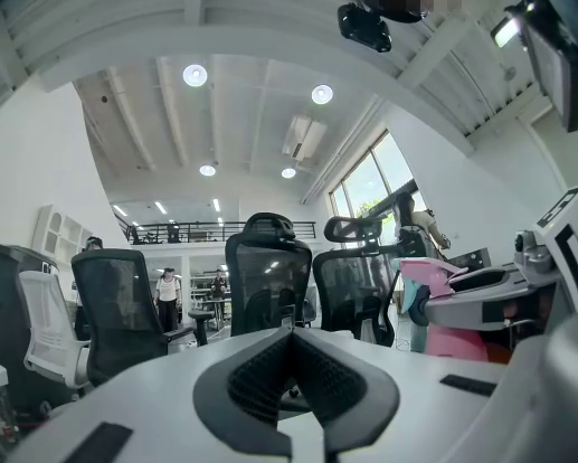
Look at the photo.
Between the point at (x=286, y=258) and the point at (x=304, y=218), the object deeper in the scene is the point at (x=304, y=218).
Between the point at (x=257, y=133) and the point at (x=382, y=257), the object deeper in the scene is the point at (x=257, y=133).
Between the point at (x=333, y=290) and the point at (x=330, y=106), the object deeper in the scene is the point at (x=330, y=106).
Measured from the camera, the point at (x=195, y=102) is 3.58 m away.
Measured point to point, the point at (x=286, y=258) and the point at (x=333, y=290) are 0.28 m apart.
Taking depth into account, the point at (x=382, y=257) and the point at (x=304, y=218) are 5.30 m apart.
